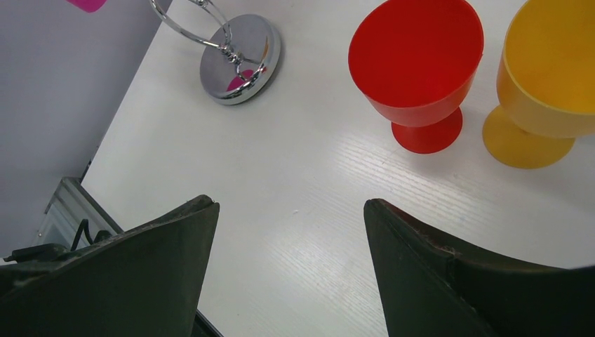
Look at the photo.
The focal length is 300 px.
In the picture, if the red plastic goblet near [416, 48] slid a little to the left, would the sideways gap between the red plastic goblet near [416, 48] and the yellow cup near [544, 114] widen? yes
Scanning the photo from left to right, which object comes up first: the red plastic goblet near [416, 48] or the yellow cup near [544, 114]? the red plastic goblet
